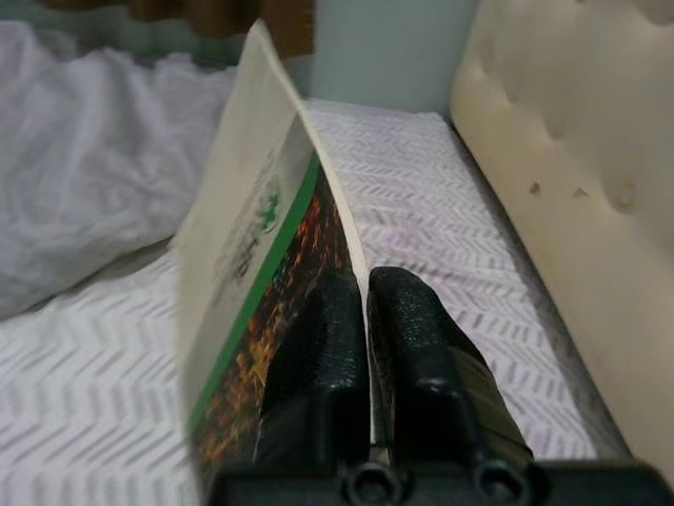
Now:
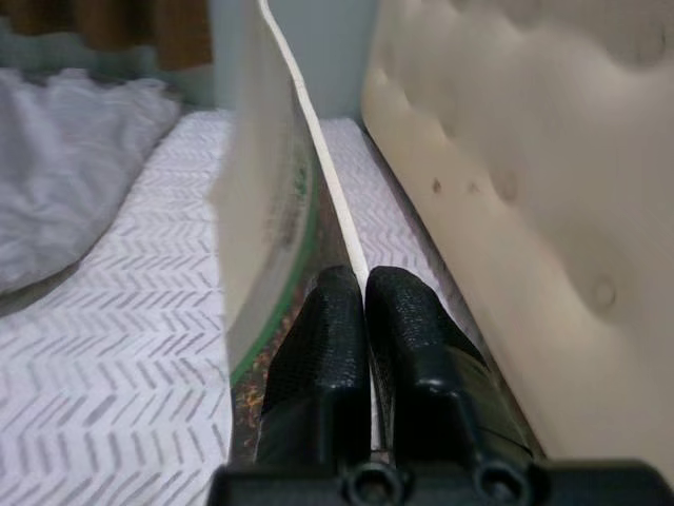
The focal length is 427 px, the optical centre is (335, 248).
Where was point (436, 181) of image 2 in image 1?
[535, 184]
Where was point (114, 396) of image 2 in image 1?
hidden
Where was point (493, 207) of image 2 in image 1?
[602, 215]
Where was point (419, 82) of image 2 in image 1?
[522, 79]
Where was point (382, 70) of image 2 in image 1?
[479, 65]
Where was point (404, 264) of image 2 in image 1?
[491, 265]
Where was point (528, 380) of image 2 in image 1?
[632, 402]
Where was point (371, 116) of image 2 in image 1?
[461, 112]
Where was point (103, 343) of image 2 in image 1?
hidden
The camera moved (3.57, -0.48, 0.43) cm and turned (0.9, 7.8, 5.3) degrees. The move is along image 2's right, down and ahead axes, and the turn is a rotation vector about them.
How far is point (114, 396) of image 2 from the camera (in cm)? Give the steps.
In image 1: hidden, so can't triangulate
Depth: about 35.8 cm
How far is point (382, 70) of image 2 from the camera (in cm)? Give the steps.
In image 1: (479, 65)
Lens distortion: small
Without the rotation = (479, 65) rotated by (-0.9, -7.8, -5.3) degrees = (400, 69)
Shift in x = 400 - 382 = 18 px
Pixels from centre = 400 - 335 = 65 px
Depth = (focal length * move right - pixels from centre * move ahead) / shift = (427 * 3.57 - 65 * 0.43) / 18 = (1524.39 - 27.95) / 18 = 1496.44 / 18 = 83.1 cm
